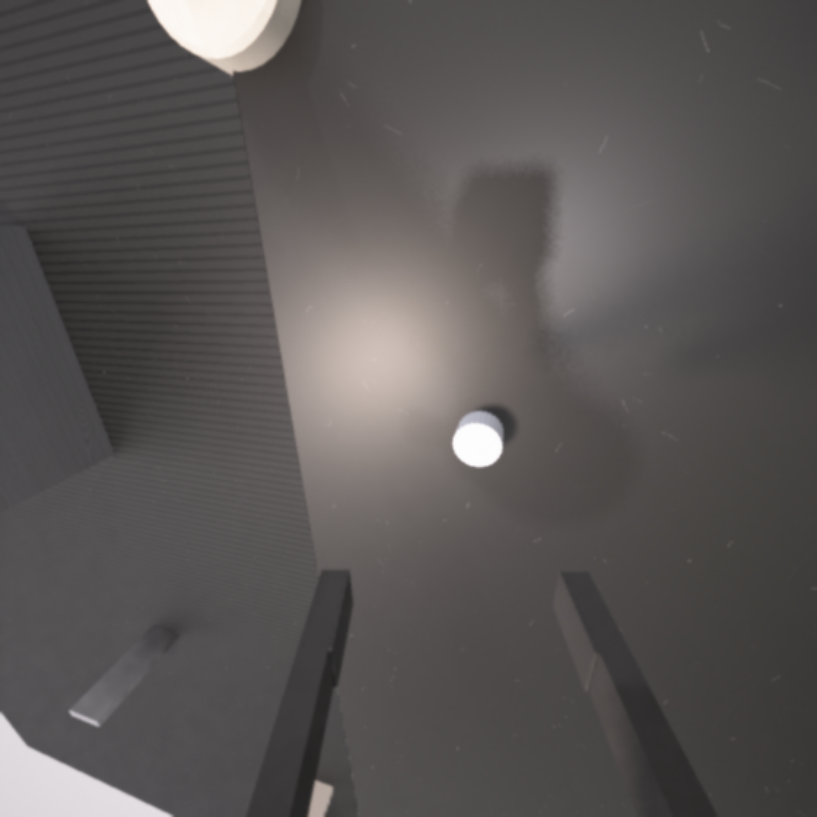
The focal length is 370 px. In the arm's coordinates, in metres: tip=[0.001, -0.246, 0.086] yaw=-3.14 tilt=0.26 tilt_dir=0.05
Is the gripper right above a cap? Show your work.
Cap: at (479, 438)
Going straight down, the gripper lands at: (491, 408)
Error right in the picture ≈ -0.005 m
Error up in the picture ≈ -0.013 m
Picture right, in the arm's axes = (cos(yaw), sin(yaw)) = (cos(-3.14), sin(-3.14)) = (-1.000, -0.002)
Picture up, in the arm's axes = (-sin(yaw), cos(yaw)) = (0.002, -1.000)
Move = error right · picture right + error up · picture up = -0.005 · (-1.000, -0.002) + (-0.013) · (0.002, -1.000) = (0.005, 0.013) m
Target = tip + move = (0.001, -0.246) + (0.005, 0.013) = (0.006, -0.233) m
Distance to move = √(0.005² + 0.013²) = 0.014 m
Lined up (within 0.02 m)? 0.014 < 0.02, so yes
